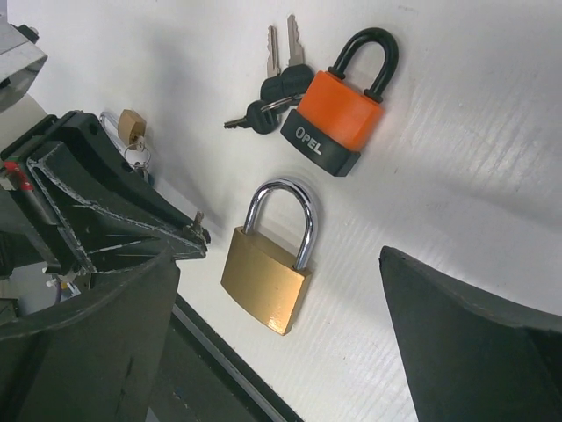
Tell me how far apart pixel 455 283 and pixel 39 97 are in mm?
565

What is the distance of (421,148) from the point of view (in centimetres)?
17.2

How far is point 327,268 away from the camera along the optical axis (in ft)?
0.715

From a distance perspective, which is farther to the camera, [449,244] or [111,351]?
[449,244]

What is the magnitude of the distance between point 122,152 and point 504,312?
35.4cm

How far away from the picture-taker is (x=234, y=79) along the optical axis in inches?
9.55

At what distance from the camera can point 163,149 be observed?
30.7 centimetres

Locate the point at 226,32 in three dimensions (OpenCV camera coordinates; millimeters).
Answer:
(-39, -129, 240)

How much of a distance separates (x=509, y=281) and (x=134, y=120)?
0.309 meters

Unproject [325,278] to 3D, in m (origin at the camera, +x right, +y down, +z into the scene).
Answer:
(0.028, 0.040, 0.220)

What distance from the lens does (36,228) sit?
0.211 m

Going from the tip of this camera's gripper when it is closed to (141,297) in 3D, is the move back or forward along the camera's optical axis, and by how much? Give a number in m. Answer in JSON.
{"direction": "back", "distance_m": 0.040}

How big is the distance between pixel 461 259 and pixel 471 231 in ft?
0.049

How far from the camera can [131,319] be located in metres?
0.102

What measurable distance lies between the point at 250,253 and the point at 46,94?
1.340 ft

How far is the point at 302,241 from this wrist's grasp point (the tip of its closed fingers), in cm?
6.9

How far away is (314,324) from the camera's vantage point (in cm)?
23.1

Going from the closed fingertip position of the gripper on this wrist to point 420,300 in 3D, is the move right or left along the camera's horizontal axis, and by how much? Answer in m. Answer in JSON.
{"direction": "right", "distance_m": 0.045}

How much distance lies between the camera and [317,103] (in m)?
0.182

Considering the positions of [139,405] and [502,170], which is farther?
[502,170]

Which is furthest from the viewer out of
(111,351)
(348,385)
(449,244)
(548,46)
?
(348,385)

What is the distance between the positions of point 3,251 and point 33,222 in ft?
0.864

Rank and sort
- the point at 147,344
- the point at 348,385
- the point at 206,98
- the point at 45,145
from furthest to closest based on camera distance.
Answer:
the point at 206,98 → the point at 348,385 → the point at 45,145 → the point at 147,344

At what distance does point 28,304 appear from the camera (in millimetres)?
645

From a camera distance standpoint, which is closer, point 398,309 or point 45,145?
point 398,309

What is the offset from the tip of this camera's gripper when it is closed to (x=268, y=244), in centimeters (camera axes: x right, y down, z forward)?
(-0.8, 0.3, 9.0)

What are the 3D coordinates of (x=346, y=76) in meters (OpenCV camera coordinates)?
(0.036, -0.077, 0.189)
